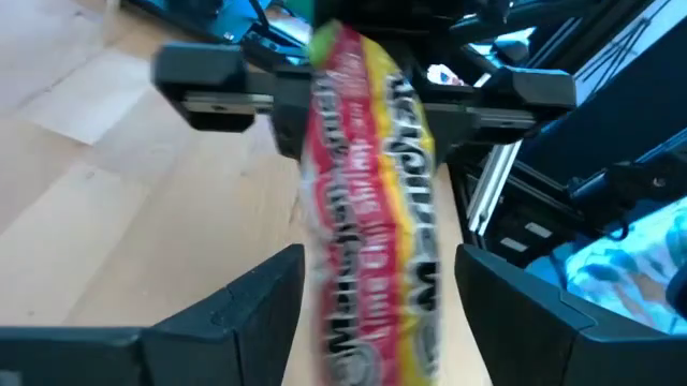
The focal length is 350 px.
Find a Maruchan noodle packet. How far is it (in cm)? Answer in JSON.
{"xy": [369, 204], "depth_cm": 10.8}
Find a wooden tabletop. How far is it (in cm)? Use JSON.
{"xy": [118, 193], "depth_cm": 22.1}
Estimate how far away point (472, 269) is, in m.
0.093
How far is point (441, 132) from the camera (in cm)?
15.4
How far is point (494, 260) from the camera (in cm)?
9.3
